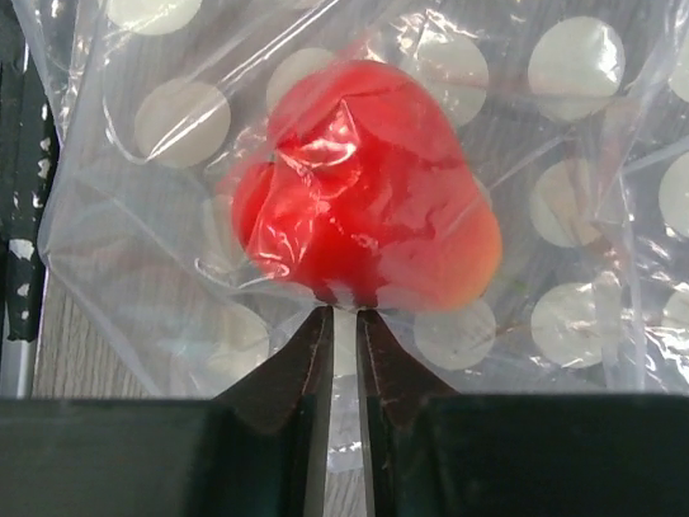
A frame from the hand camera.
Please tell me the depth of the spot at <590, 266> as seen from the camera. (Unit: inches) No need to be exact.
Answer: 7 inches
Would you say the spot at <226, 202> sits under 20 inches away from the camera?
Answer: Yes
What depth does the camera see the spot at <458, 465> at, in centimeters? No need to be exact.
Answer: 3 centimeters
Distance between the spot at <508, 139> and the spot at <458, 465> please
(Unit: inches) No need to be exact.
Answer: 6 inches
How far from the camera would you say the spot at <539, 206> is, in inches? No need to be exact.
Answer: 6 inches
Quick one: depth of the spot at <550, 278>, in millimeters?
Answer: 170 millimeters
